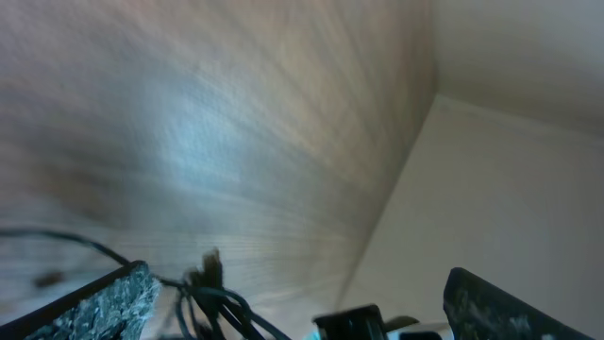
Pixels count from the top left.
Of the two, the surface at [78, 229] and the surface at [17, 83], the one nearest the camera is the surface at [17, 83].
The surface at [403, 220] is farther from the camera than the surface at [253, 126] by 64.7 cm.
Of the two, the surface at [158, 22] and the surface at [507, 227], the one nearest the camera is the surface at [158, 22].
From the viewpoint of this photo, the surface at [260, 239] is 39.6 cm away.
